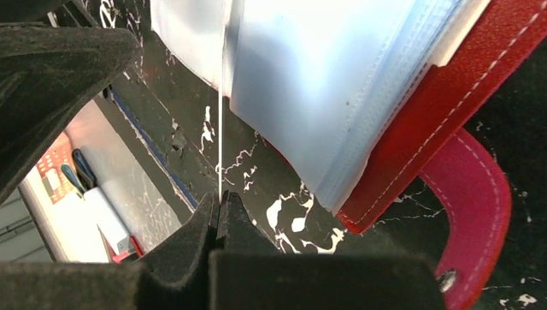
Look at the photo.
Query: Depth reading at the credit card at (220,143) in m?
Result: 0.213 m
Query: How far do you reckon the point at (264,298) is from the credit card at (220,143) in m?
Result: 0.185 m
Query: Estimate depth: the point at (414,170). I need it in m.
Result: 0.113 m
